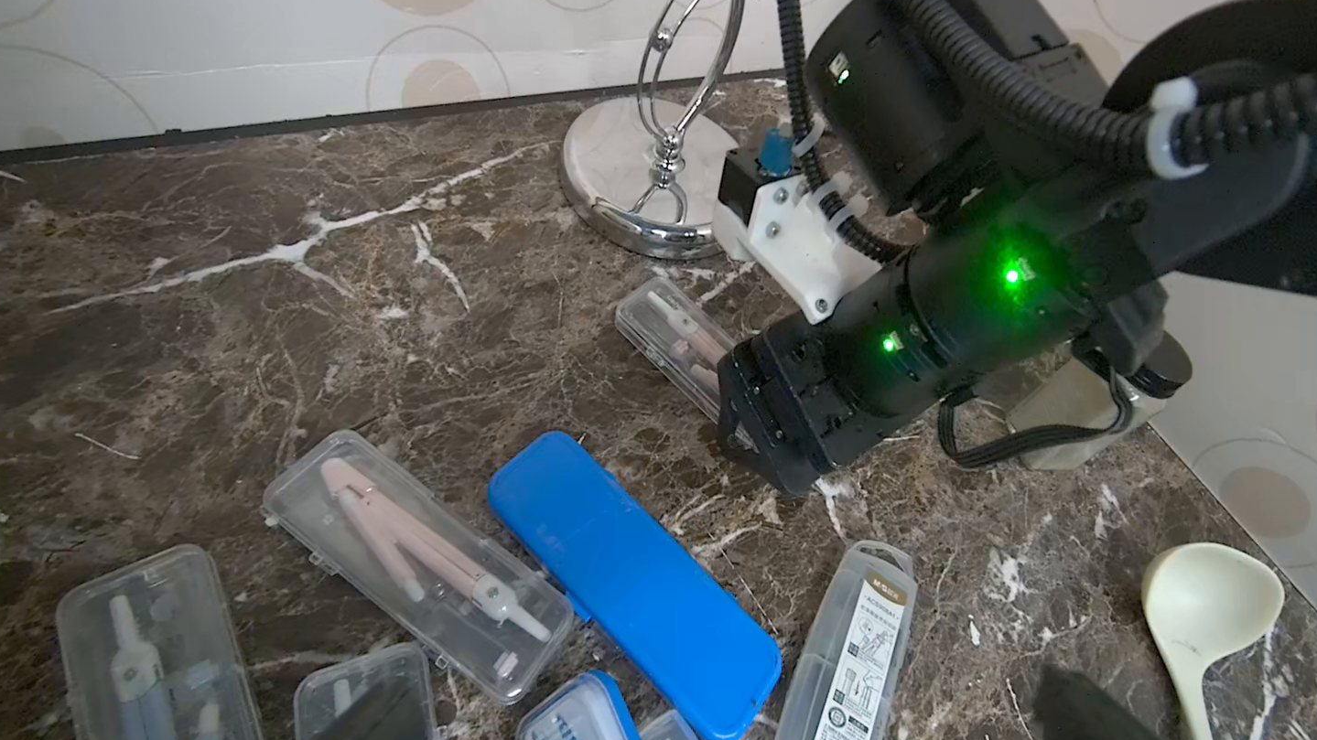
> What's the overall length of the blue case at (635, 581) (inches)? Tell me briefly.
6.2 in.
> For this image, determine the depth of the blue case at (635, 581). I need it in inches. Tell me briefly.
11.2 in.
